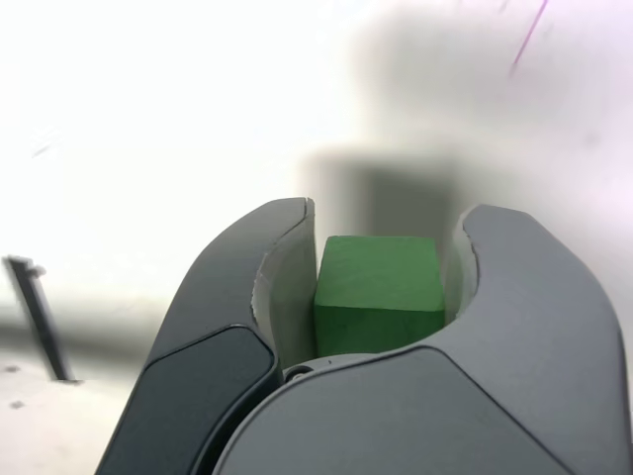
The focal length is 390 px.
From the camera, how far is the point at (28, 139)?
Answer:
~23.1 cm
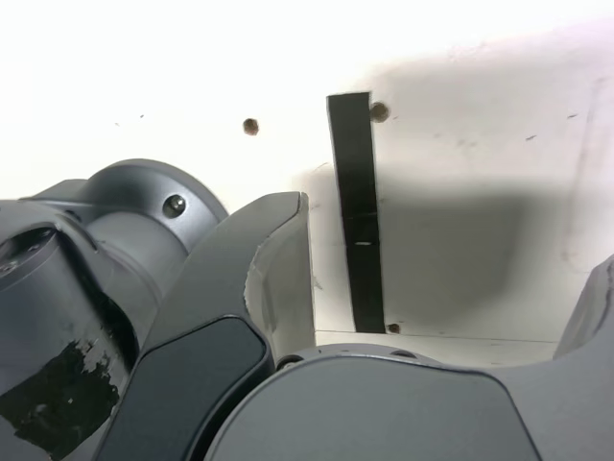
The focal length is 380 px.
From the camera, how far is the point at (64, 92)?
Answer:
~20.1 cm
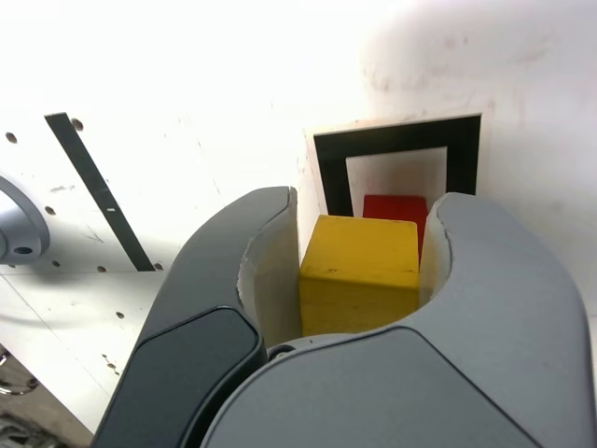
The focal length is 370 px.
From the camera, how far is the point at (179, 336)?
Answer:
~6.9 cm
